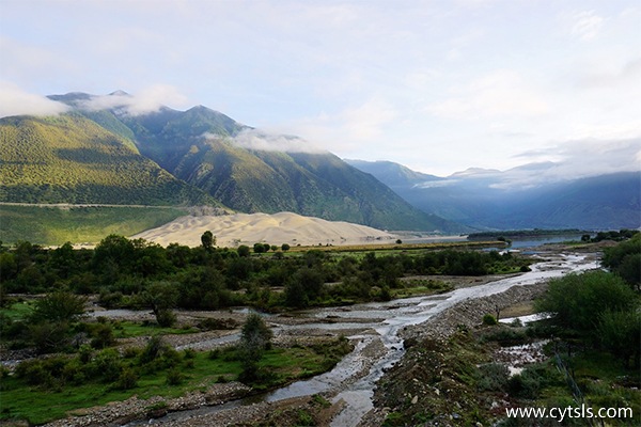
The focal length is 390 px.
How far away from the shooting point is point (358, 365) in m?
24.5

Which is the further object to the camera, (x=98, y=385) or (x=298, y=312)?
(x=298, y=312)

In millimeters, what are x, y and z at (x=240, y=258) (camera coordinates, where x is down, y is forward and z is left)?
(8484, 72188, 14871)

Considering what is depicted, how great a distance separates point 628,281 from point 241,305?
46.2 m

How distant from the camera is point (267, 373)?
22266 millimetres

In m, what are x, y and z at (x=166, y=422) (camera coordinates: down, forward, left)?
(9.13, 16.89, 6.75)

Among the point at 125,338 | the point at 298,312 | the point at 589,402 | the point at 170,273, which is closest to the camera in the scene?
the point at 589,402

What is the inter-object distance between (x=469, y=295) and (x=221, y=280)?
34169mm

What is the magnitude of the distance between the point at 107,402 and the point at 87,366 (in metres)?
4.89

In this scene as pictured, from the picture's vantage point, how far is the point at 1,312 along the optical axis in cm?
3697

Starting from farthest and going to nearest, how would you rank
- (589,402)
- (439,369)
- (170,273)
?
(170,273), (439,369), (589,402)

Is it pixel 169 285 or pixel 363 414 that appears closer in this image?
pixel 363 414

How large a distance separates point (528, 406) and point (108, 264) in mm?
65778

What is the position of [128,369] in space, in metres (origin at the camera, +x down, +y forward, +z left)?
(8.74, 21.56, 10.70)

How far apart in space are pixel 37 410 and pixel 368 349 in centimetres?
1941

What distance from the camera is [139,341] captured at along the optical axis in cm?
3052

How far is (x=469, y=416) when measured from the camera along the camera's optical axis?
1537 cm

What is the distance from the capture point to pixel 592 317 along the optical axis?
82.2 ft

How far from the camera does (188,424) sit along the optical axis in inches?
651

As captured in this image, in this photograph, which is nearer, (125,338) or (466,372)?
(466,372)

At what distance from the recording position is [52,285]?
61.6 meters

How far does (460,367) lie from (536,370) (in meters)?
3.76

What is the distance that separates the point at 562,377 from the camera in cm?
1894
